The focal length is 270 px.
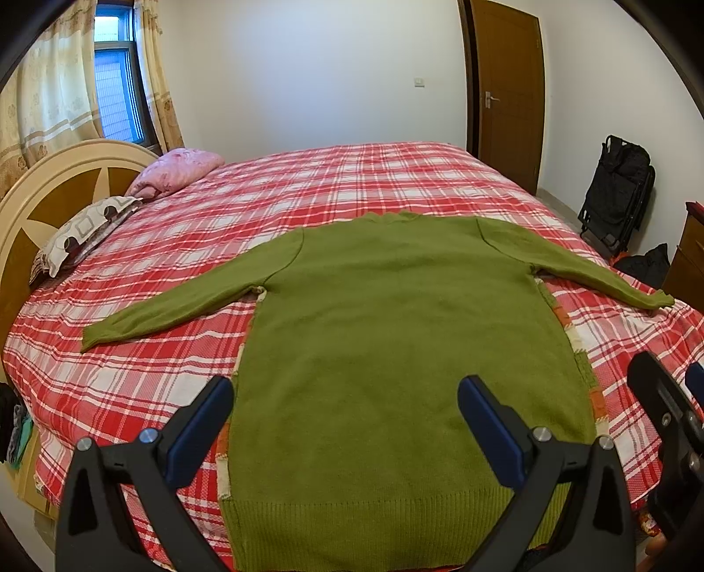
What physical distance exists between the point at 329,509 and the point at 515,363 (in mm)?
223

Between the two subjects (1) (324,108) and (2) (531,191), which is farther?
(2) (531,191)

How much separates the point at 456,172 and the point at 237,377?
0.837 metres

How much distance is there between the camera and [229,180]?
98.3cm

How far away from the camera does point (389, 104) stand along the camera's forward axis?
179.7 cm

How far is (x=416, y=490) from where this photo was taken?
164mm

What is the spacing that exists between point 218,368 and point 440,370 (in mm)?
236

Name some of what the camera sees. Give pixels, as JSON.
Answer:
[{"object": "headboard", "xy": [53, 185]}]

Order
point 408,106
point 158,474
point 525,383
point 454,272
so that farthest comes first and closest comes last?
point 408,106, point 454,272, point 525,383, point 158,474

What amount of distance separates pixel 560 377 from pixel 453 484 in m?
0.162

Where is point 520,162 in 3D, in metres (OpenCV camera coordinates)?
(1.689, -1.319, 1.924)

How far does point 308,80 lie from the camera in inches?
64.71

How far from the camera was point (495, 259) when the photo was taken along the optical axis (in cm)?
35.2

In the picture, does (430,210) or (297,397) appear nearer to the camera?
(297,397)

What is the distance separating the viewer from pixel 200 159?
1.269 m

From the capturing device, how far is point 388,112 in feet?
6.064

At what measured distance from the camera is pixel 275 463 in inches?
7.55

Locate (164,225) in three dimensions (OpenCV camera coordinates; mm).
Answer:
(-562, -229, 680)
